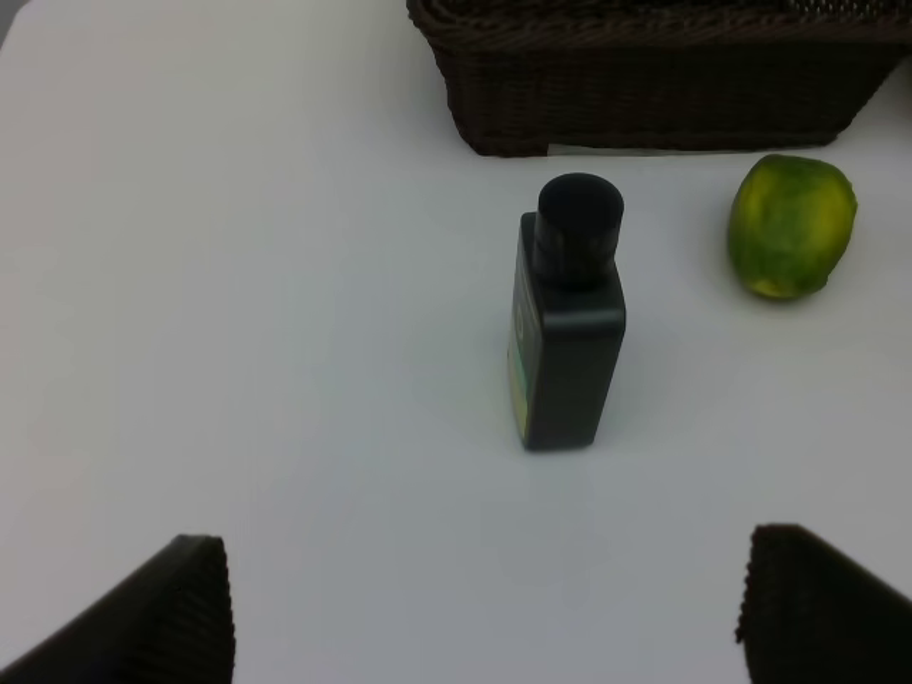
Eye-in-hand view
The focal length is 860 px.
Operator: How far does the hand have to reach forward to get level with the dark brown basket at (656, 71)? Give it in cm.
Robot: 39 centimetres
Operator: Check whether the end effector's approach axis comes within 4 centimetres of the dark green pump bottle at (567, 319). True or false?
Robot: false
Operator: Which way should I jog the tool to line it up with the green round fruit at (790, 225), left or right?
Robot: right
Operator: Could you tell me how far to the left or right the dark brown basket at (656, 71) is from the fingers? Give it in cm.
Robot: right by 10 centimetres
Operator: Tell me whether the hand should shift up or down, as the wrist camera sees it, to point at the dark brown basket at (656, 71).
Robot: up
Operator: if the hand moves 50 centimetres straight ahead, does it still fall short of the dark green pump bottle at (567, 319)
True or false?
Robot: false
